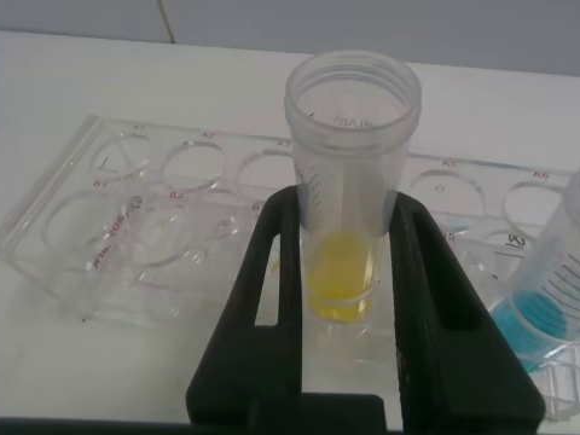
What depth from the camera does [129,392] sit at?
0.652 feet

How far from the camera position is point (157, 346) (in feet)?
0.694

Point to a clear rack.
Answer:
[145,230]

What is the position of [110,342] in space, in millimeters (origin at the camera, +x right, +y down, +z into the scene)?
(-96, 67, 215)

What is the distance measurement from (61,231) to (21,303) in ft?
0.166

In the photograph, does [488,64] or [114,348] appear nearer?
[114,348]

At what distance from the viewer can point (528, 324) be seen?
0.128 m

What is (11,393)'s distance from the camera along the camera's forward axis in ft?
0.671

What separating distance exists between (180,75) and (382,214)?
28.7 centimetres

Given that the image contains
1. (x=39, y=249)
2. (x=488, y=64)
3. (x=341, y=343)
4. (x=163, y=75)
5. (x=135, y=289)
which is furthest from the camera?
(x=163, y=75)

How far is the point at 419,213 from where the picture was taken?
0.111 m

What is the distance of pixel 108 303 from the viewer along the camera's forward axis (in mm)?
228

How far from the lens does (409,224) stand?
107 millimetres

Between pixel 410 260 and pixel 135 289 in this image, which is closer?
pixel 410 260

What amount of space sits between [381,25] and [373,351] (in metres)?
0.246

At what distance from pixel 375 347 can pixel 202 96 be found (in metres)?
0.242

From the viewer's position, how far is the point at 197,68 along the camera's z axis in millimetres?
349

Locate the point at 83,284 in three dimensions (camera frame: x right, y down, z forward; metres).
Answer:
(-0.122, 0.040, 0.238)
